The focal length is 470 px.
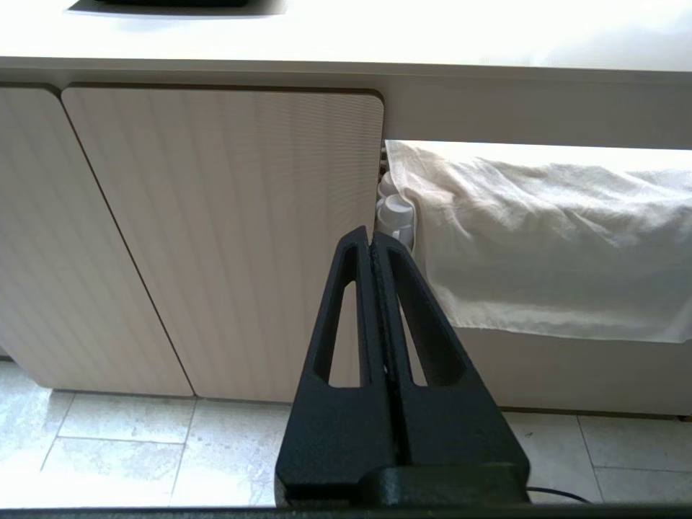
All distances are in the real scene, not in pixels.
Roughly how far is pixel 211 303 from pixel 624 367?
2.863 ft

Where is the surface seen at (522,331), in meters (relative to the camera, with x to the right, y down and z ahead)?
(0.337, 0.137, 0.905)

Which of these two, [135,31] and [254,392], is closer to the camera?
[135,31]

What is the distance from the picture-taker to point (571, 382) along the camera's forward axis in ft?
3.506

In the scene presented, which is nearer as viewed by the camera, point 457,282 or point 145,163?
point 145,163

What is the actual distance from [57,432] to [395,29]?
1.205 metres

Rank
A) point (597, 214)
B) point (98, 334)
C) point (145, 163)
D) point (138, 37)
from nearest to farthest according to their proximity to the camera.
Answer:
point (138, 37)
point (145, 163)
point (597, 214)
point (98, 334)

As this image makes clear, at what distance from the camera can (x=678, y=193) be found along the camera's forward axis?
86.6 centimetres

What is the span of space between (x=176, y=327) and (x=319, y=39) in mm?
637

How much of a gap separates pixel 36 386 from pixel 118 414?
0.852 feet

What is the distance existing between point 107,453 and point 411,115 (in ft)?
3.519

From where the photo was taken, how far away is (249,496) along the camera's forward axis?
3.444ft

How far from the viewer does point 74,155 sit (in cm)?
64.2

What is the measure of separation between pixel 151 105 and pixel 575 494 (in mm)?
1161

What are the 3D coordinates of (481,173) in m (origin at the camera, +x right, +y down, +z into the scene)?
(0.254, -0.162, 0.889)

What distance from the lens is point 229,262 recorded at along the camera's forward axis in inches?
31.08

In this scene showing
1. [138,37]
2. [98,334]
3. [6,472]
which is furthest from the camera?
[6,472]

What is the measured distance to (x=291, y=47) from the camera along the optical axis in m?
0.565

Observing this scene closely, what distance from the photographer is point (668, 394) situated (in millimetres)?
1097

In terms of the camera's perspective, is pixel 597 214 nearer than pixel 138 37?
No

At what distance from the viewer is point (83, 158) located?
2.110 ft

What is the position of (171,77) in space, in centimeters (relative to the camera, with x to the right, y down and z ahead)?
(-21.0, -22.0, 55.8)

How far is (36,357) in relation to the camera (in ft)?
3.554
